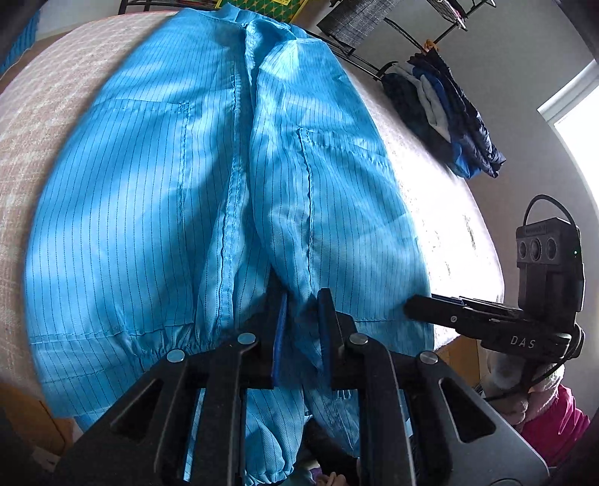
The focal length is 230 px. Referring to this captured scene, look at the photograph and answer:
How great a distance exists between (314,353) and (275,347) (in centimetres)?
4.7

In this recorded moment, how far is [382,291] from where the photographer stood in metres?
0.153

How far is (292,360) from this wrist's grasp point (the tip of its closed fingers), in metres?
0.038

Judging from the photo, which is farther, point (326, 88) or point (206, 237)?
point (326, 88)

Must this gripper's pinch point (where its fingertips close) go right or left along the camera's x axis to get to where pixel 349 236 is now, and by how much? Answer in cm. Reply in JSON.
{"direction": "right", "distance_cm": 3.4}

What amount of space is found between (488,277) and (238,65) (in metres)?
0.575

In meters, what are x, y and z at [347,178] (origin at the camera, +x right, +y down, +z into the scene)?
(0.040, -0.048, 0.188)

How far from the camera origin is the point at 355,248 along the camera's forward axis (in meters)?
0.153

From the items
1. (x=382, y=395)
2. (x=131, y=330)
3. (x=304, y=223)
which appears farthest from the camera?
(x=304, y=223)

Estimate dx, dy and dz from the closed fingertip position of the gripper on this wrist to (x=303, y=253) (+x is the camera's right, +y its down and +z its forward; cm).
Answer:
(0.3, -2.5, 0.6)

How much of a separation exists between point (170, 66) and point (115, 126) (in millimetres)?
110

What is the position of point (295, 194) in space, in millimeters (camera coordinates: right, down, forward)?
(-3, -26, 145)

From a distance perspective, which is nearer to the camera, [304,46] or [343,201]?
[343,201]

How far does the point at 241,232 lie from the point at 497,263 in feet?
2.282

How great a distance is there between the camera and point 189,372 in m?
0.060

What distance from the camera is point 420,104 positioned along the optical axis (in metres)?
0.416

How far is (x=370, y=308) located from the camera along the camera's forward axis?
14.7 cm

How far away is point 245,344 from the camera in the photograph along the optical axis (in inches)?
2.84

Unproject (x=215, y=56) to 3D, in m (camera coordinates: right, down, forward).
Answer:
(-0.097, -0.206, 0.191)

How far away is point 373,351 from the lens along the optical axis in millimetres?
69

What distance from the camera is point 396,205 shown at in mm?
187

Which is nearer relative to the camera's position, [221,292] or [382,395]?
[382,395]

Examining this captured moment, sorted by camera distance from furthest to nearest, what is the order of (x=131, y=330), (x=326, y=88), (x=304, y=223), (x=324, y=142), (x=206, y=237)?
(x=326, y=88) > (x=324, y=142) > (x=304, y=223) > (x=206, y=237) > (x=131, y=330)

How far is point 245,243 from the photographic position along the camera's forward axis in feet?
0.417

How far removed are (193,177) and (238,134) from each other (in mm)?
50

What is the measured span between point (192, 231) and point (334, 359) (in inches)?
3.77

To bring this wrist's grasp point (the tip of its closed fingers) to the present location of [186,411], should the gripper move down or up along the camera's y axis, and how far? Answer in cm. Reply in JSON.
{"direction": "down", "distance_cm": 1.8}
